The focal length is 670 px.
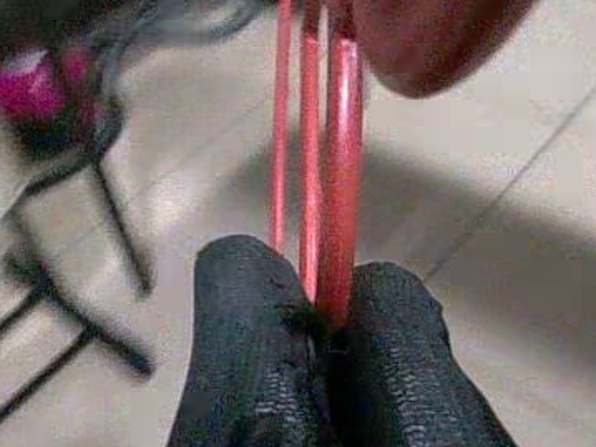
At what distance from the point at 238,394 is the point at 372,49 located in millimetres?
38

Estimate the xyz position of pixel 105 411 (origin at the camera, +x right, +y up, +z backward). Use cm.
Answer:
(-27.9, -27.1, -94.9)

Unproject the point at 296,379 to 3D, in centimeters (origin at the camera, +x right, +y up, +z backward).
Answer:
(0.0, -1.5, -6.5)

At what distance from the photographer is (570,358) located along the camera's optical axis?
0.923 metres

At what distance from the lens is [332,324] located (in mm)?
79

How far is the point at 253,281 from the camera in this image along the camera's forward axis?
8.0 centimetres

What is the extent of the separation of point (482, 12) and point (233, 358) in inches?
1.68

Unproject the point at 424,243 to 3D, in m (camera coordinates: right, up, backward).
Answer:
(0.202, -0.032, -1.093)

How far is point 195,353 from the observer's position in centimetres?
7.3

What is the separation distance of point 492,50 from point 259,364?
40 millimetres

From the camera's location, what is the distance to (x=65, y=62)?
78.3 cm

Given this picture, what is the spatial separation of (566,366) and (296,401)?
943 millimetres

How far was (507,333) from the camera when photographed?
0.959 meters

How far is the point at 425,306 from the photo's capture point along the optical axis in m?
0.080

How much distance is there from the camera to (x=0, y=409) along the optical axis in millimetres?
960

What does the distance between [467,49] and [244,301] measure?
0.036 metres

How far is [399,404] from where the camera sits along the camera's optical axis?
6.4 cm
